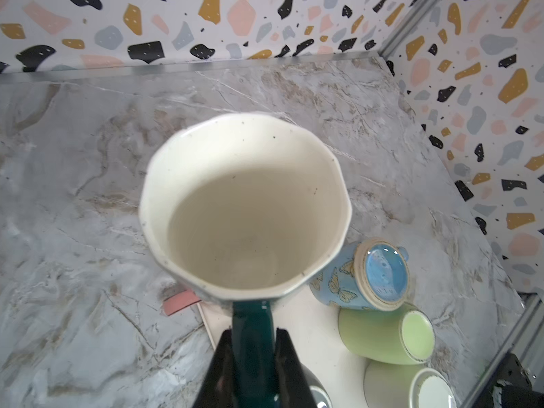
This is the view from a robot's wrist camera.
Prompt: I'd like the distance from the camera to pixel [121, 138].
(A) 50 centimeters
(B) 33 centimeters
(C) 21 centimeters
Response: (B)

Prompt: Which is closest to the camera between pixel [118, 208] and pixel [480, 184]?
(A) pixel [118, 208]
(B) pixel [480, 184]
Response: (A)

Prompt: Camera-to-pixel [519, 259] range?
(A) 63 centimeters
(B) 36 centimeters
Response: (A)

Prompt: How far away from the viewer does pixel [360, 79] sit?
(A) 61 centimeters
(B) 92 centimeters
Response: (A)

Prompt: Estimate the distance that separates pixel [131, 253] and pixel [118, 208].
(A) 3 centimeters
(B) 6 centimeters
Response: (B)

